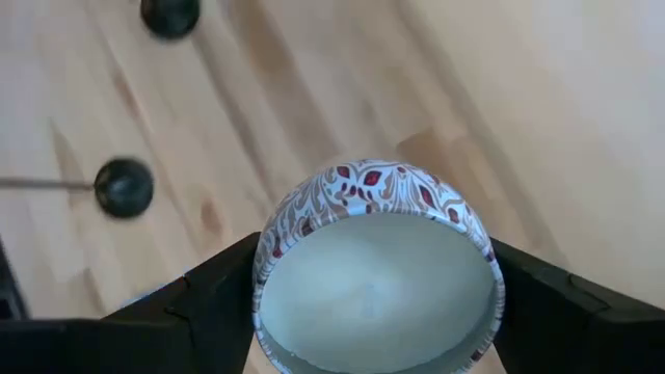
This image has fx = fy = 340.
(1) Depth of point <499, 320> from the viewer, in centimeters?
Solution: 8.2 cm
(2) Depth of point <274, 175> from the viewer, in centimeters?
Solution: 32.9 cm
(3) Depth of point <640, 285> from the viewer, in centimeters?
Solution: 26.7 cm
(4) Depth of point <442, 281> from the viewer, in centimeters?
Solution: 8.8 cm
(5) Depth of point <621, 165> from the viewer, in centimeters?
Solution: 27.3 cm
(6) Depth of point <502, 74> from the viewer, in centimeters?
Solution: 29.3 cm
